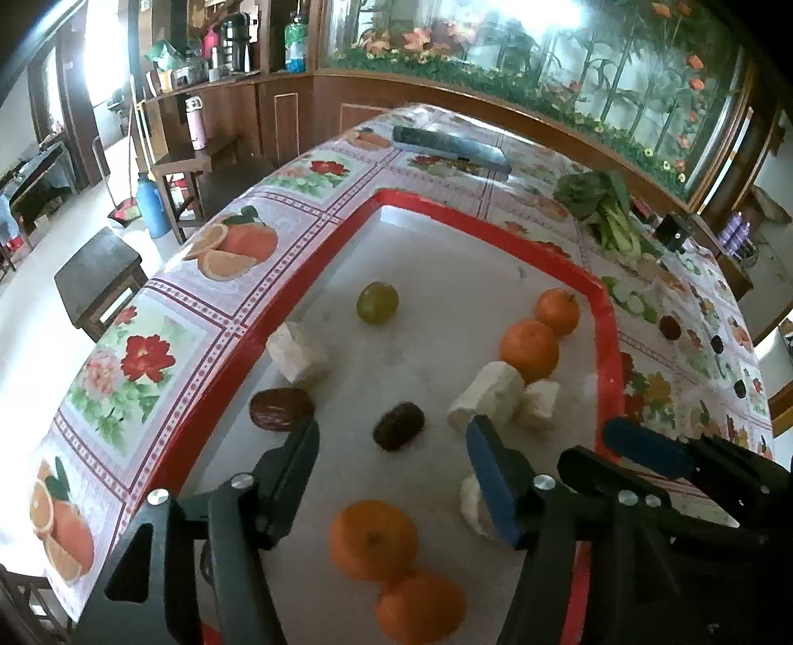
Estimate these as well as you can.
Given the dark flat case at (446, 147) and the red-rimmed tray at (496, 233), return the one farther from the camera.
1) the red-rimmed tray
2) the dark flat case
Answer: 2) the dark flat case
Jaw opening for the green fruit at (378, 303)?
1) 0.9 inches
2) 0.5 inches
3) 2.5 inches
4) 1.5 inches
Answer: 1) 0.9 inches
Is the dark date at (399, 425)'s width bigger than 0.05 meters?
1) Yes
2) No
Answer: 2) No
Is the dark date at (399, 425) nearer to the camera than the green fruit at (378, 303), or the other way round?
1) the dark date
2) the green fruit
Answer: 1) the dark date
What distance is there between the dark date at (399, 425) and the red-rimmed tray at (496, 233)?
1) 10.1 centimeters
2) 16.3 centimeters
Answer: 2) 16.3 centimeters
